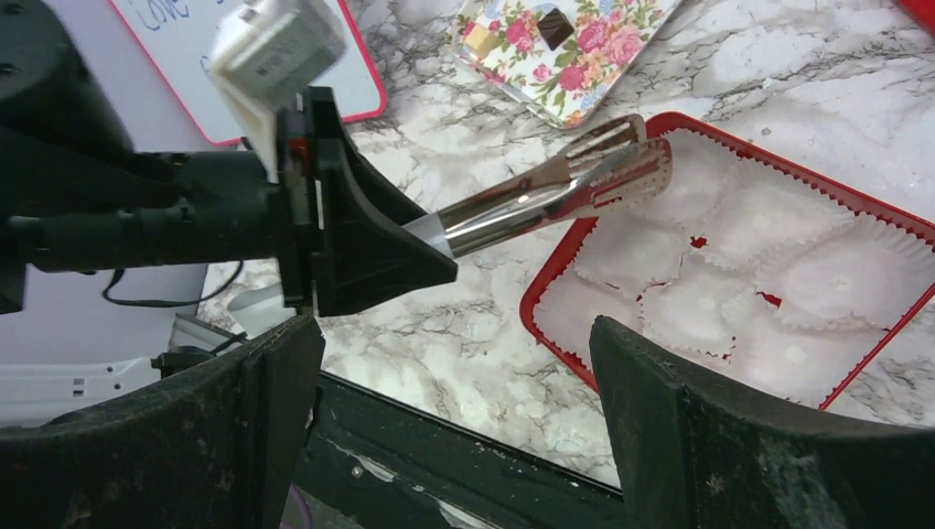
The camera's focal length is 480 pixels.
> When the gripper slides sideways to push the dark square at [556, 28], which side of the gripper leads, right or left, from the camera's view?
right
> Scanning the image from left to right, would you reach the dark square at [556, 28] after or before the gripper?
after
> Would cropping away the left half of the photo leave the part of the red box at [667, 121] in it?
yes
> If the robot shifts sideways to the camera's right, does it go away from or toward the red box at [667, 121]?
toward
